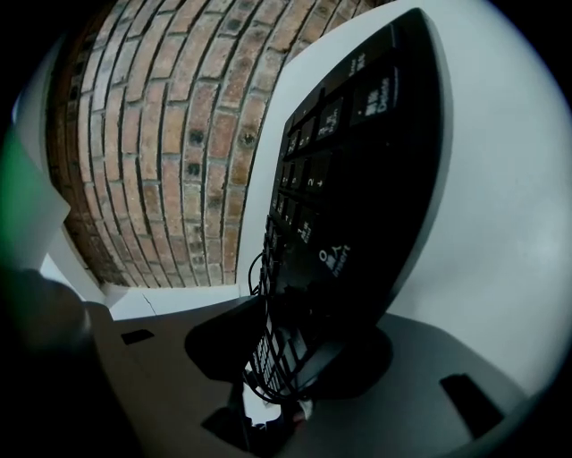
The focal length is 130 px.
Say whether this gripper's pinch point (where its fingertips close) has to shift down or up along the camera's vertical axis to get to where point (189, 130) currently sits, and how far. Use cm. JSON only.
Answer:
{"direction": "up", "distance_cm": 25.1}

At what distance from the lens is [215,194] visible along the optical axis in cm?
30.7

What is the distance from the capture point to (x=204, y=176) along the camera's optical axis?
271 mm

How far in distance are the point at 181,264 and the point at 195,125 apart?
41.4 cm

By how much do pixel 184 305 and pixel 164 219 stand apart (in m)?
0.350

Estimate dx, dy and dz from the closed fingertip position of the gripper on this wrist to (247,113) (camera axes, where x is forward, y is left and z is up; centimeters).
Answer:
(11.9, 8.0, 29.2)

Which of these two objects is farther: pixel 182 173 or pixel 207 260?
pixel 207 260

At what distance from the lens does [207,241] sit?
372mm

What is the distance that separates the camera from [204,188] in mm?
286

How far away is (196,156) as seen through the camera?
239mm

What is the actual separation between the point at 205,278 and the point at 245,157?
1.495 feet

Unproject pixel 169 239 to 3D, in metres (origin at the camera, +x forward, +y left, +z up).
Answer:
(0.316, 0.347, -0.035)

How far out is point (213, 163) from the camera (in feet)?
0.861

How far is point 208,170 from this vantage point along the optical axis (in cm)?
26.7

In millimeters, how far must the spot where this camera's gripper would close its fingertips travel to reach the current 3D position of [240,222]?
312

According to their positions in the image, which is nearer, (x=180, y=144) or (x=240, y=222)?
(x=180, y=144)

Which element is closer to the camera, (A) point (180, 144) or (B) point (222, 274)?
(A) point (180, 144)

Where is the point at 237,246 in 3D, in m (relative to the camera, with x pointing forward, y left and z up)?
(0.428, 0.171, -0.063)

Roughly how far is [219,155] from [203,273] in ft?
1.339

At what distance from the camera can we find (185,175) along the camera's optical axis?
25.1 centimetres

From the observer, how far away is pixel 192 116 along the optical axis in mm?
189

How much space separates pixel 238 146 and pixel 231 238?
0.264 meters

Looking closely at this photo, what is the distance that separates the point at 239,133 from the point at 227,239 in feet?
0.964

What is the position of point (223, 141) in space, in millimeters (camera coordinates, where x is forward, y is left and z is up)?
(245, 139, 184)
